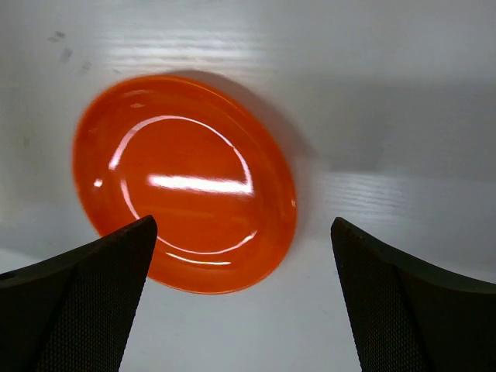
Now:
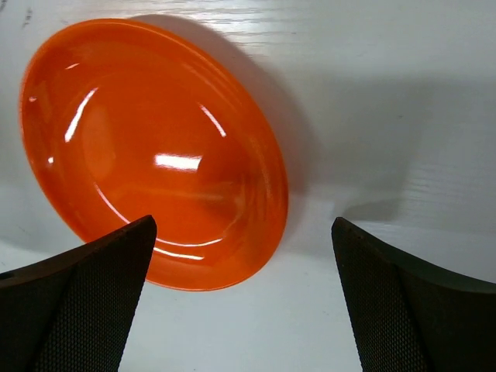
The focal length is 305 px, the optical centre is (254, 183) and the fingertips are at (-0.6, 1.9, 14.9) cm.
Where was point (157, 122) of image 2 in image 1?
[187, 150]
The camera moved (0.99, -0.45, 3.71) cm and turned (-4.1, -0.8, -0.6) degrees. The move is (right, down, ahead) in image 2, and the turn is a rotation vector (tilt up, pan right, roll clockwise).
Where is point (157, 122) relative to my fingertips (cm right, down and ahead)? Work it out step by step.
Same point in image 1: (187, 150)
Lens distortion: small
Without the rotation = (187, 150) rotated by (4.1, 0.8, 0.6) degrees = (191, 127)
Shift in x = 191 - 157 = 34 px
Pixels from centre = 191 - 254 = -63 px
Depth = (focal length * move right - pixels from centre * move ahead) / shift = (305 * 0.99 - (-63) * 3.71) / 34 = (301.95 - (-233.73)) / 34 = 535.68 / 34 = 15.8 cm
Right of the camera = (x - centre x) * depth / focal length = (157 - 254) * 15.8 / 305 = -5.0 cm
Down from the camera = (y - centre y) * depth / focal length = (122 - 183) * 15.8 / 305 = -3.2 cm
Offset = (right, down, depth) - fingertips = (-5.0, -3.2, 15.8) - (-0.6, 1.9, 14.9) = (-4.4, -5.1, 0.9) cm
Would the fingertips close on that exact spot? no
